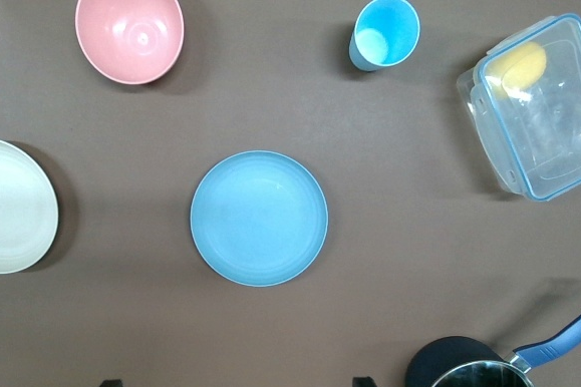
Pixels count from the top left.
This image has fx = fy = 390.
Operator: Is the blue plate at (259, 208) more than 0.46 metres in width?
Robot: no
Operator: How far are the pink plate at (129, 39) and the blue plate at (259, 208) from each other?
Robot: The 3D distance between the pink plate at (129, 39) and the blue plate at (259, 208) comes to 0.291 metres.
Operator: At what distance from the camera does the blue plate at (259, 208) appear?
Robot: The picture puts the blue plate at (259, 208) at a depth of 0.570 metres.
